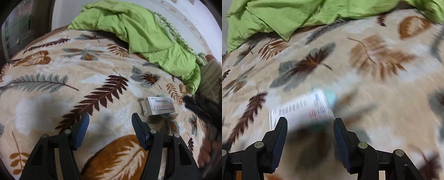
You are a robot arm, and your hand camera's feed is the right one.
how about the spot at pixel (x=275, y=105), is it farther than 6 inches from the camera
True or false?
True.
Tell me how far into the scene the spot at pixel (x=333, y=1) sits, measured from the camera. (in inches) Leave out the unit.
14.5
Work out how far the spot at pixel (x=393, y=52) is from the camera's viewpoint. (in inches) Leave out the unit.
10.1
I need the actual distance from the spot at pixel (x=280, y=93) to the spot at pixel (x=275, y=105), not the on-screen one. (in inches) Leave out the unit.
1.2
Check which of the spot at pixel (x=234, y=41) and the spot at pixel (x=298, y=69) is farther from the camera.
spot at pixel (x=234, y=41)
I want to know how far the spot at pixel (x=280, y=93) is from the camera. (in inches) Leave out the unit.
10.6
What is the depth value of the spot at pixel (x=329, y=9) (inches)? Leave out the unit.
15.0
